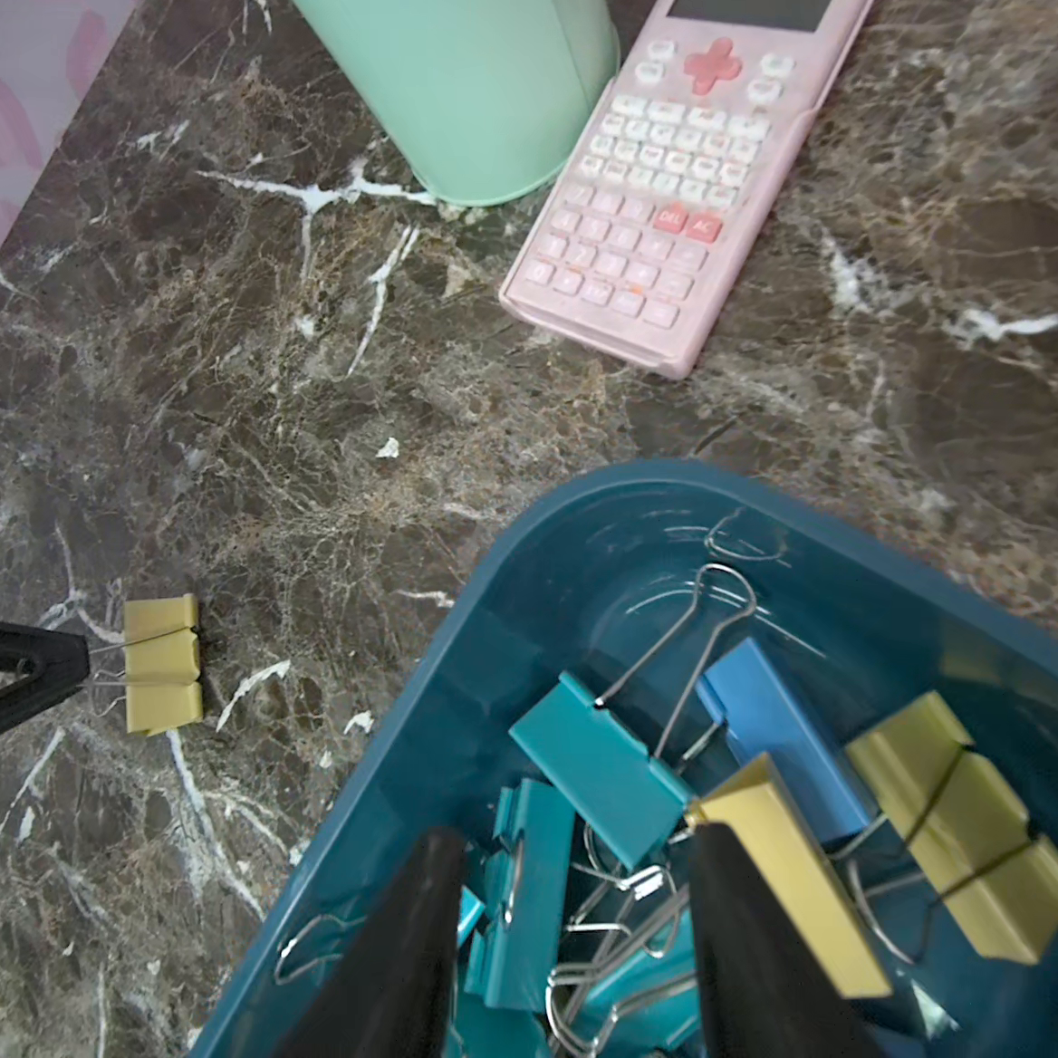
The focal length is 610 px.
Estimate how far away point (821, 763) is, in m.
0.161
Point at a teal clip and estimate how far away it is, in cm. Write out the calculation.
Pixel: (514, 950)
Opposite edges: (483, 889), (563, 902)
Span in pixels = sqrt((563 - 483)**2 + (902 - 889)**2) = 81 px
Physical span ~ 2.2 cm
Depth = focal length * physical span / span in pixels = 610 * 2.2 / 81 = 16.6 cm
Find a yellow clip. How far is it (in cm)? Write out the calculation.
Pixel: (1010, 908)
Opposite edges: (922, 868), (1018, 796)
Span in pixels = sqrt((1018 - 922)**2 + (868 - 796)**2) = 120 px
Physical span ~ 2.9 cm
Depth = focal length * physical span / span in pixels = 610 * 2.9 / 120 = 14.7 cm
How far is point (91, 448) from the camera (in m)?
0.326
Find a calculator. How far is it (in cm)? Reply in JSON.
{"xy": [666, 187], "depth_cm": 21.8}
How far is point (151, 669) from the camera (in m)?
0.253
